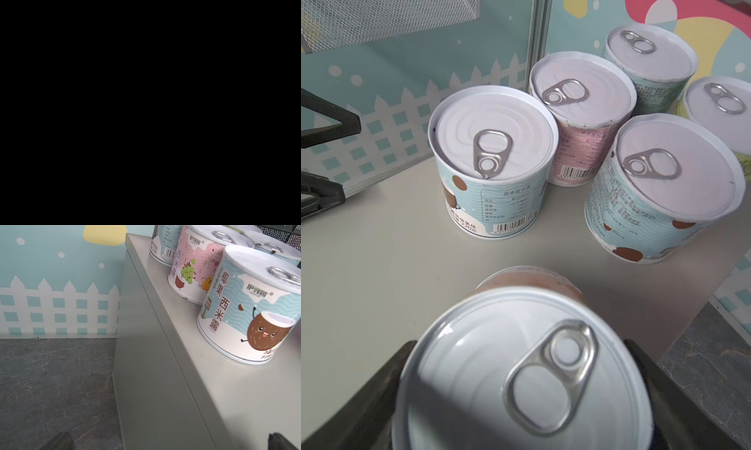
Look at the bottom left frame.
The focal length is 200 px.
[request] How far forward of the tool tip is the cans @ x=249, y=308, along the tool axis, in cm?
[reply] 7 centimeters along the approach axis.
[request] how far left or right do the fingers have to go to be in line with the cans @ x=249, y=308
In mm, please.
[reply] Roughly 57 millimeters right.
